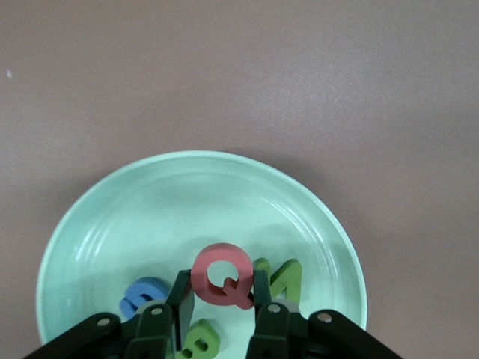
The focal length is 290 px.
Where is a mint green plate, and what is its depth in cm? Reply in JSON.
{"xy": [144, 222], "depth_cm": 18.8}
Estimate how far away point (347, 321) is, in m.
0.106
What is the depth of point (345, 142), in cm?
18.1
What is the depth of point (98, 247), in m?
0.188
